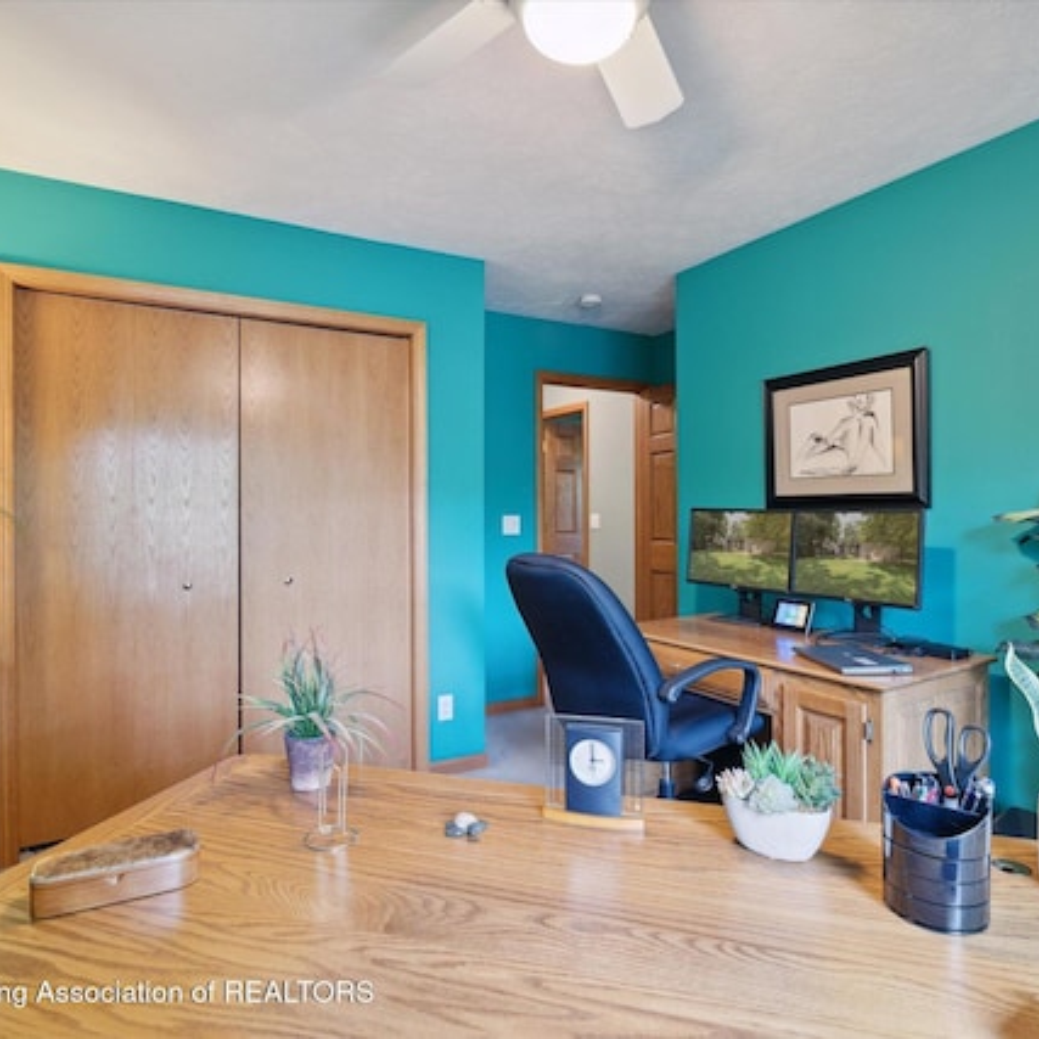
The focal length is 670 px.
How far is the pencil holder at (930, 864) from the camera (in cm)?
78.6
